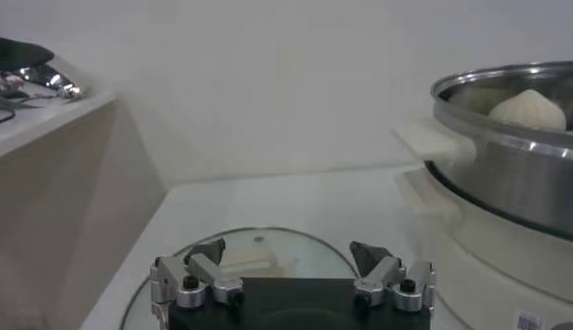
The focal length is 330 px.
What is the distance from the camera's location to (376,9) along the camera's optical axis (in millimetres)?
552

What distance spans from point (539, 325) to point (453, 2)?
0.488 metres

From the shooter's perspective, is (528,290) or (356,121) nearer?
(528,290)

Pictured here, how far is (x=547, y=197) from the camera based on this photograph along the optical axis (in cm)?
22.6

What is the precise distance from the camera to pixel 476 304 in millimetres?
308

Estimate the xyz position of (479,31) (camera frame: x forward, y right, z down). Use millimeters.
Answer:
(560, 325, -225)

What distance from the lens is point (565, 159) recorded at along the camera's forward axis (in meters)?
0.211

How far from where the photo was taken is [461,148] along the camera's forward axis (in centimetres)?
26.5

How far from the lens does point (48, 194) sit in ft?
2.318

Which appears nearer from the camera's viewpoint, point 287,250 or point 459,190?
point 459,190

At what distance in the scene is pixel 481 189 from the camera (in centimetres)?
26.8

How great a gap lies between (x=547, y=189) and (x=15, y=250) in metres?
1.014

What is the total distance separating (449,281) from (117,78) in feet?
2.036

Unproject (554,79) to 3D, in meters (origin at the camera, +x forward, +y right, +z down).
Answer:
(0.395, 0.317, -0.101)

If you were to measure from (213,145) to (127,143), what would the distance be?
0.177 m

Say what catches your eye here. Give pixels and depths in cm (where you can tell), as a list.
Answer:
- baozi (525, 109): 36.5 cm
- cover (256, 243)
- steamer (516, 182): 24.0 cm

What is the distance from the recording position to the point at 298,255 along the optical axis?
1.475 feet

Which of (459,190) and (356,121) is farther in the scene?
(356,121)
